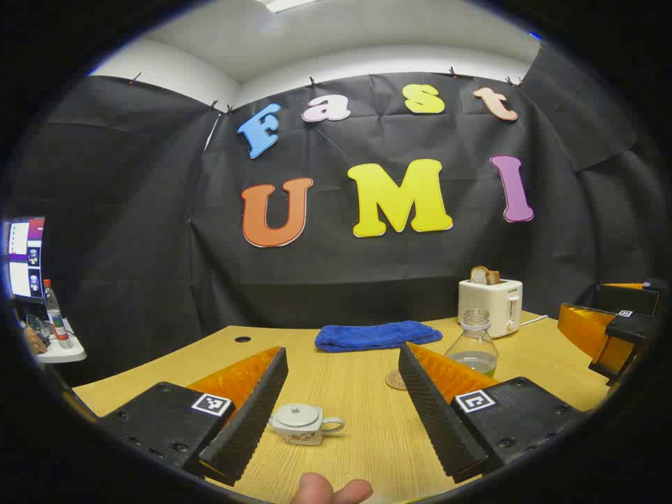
Pixel (363, 286) is at a depth of 69 cm.
The real-world distance between the blue folded towel at (377, 334) and the white toaster at (490, 304) is approximately 30 cm.
Looking at pixel (194, 391) and the white toaster at (490, 304), the one further back is the white toaster at (490, 304).
Measured from the camera, the blue folded towel at (377, 334) is 55 cm away.
Relative to the camera, pixel (467, 288) sits at a depth of 53 cm.
From where the picture was taken, pixel (507, 133) is about 64 cm away.
The segment joining pixel (507, 133) and pixel (339, 255) has a length of 98 cm.
As far as I can tell, pixel (332, 319) is 71 cm from the camera.
